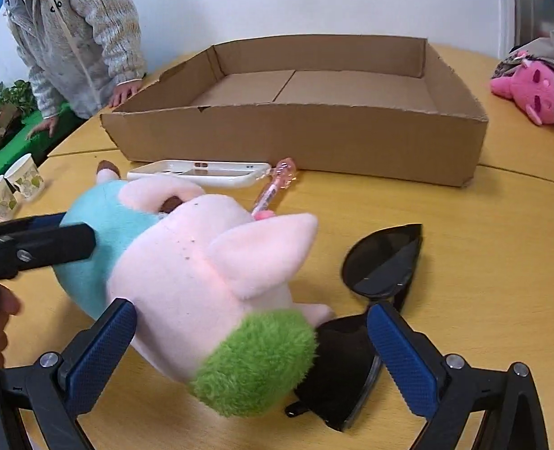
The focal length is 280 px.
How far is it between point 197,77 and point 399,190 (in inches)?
16.91

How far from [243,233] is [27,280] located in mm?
316

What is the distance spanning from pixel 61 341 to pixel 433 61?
1.934 ft

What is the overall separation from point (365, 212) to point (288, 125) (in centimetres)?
9.9

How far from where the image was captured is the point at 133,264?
10.7 centimetres

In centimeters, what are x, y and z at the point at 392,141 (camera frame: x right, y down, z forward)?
(9.6, -6.8, 20.7)

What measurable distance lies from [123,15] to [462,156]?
91.0cm

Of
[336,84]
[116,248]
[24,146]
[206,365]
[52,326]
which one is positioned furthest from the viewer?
[24,146]

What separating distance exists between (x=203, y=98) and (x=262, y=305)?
461 mm

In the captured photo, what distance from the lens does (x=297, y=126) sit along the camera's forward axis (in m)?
0.222

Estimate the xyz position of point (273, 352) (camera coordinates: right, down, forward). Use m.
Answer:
(0.000, 0.048, 0.096)

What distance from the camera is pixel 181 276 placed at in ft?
0.337

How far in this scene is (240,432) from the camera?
0.128m

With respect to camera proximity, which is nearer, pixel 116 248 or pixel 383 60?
pixel 116 248

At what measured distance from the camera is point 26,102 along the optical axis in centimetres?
113.8

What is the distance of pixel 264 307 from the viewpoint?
0.343 feet

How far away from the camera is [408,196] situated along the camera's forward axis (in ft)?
0.772

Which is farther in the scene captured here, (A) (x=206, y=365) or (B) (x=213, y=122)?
(B) (x=213, y=122)

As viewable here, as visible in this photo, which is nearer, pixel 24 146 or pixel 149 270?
pixel 149 270

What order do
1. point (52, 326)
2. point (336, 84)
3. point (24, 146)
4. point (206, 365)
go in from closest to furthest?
point (206, 365) < point (52, 326) < point (336, 84) < point (24, 146)

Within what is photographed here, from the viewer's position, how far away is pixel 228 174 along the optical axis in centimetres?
28.1

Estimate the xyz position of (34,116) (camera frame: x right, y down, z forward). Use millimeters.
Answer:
(-1348, -612, 1018)

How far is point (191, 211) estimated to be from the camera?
0.115m
